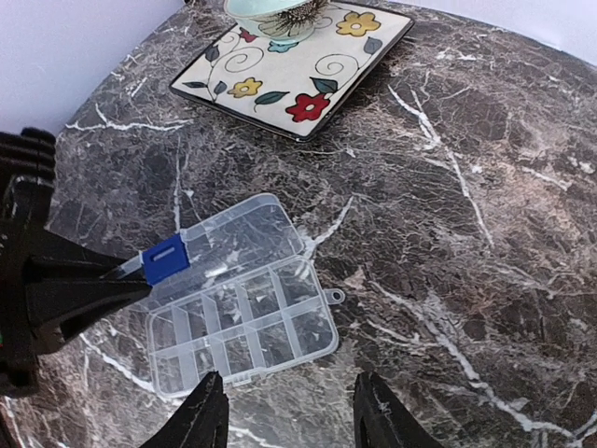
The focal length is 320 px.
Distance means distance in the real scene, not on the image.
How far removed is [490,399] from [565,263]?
0.350 ft

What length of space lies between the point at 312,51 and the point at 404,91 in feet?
0.356

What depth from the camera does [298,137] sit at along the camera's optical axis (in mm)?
241

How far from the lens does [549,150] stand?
0.651ft

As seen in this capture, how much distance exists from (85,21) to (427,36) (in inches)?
21.31

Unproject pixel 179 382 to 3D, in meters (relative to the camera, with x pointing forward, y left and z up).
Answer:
(0.189, 0.074, -0.106)

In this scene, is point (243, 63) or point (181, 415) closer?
point (181, 415)

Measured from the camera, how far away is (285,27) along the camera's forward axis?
271 millimetres

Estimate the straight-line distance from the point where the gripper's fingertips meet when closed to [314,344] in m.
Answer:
0.100

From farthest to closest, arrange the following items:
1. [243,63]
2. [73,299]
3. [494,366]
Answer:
[243,63]
[494,366]
[73,299]

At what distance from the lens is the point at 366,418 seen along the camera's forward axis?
81 millimetres

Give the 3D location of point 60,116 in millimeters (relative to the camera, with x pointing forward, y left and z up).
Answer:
(437, 402, 190)

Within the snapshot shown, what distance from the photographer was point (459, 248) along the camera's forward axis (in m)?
0.192

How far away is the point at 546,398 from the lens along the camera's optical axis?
5.28 inches

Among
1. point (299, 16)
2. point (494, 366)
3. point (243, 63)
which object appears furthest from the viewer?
point (243, 63)

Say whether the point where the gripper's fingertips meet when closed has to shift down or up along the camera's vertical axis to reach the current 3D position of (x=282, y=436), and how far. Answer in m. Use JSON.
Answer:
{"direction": "down", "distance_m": 0.081}

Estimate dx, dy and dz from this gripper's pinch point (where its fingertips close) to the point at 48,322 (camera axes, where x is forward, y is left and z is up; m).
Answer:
(0.014, 0.107, 0.009)

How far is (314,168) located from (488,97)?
175mm

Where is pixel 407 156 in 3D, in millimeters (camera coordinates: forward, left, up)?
(231, -90, 53)

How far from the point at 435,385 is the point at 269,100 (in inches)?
10.42

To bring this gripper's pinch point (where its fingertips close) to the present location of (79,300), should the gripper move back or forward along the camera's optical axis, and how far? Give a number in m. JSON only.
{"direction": "forward", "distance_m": 0.034}

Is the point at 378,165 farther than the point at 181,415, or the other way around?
the point at 378,165

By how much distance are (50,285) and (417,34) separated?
0.388 m

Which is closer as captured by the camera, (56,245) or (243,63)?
(56,245)

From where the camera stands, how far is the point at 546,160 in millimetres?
196

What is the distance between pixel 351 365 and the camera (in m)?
0.181

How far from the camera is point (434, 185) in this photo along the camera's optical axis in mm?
215
